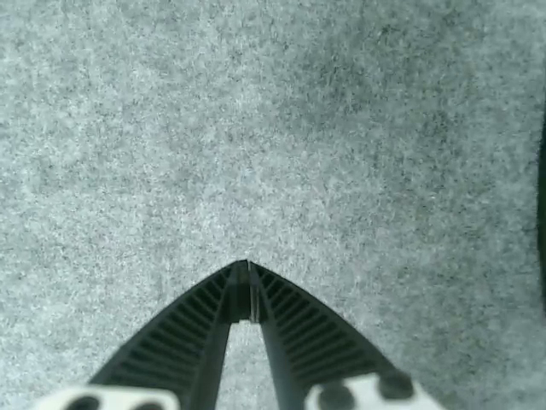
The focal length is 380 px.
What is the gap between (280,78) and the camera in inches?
7.37

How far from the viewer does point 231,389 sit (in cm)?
23.2

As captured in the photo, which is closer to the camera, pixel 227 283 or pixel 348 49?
pixel 227 283

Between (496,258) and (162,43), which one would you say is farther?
(496,258)

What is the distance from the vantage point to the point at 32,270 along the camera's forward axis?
0.703ft

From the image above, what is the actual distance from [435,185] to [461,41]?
0.228ft

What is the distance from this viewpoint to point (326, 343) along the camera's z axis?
0.091m

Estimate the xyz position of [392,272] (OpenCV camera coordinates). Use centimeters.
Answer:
(6.7, 3.7, 21.3)

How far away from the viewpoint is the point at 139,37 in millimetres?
182

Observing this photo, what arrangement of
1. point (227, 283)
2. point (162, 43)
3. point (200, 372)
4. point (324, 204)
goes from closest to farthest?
point (200, 372), point (227, 283), point (162, 43), point (324, 204)

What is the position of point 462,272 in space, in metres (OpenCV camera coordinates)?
(0.105, 0.037, 0.213)

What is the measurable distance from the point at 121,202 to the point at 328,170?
10.9cm

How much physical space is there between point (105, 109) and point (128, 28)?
4.0 cm

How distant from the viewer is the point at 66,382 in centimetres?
23.2

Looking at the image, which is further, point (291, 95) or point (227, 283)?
point (291, 95)

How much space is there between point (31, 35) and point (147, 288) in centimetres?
13.9

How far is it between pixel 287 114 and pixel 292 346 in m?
0.127

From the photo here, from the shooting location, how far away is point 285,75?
18.7 centimetres

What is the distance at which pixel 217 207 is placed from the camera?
0.203 m

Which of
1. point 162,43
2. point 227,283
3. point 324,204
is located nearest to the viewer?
point 227,283

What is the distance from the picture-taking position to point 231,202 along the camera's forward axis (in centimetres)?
20.2

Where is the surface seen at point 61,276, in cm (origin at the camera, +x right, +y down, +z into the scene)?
(-11.7, 3.9, 21.6)
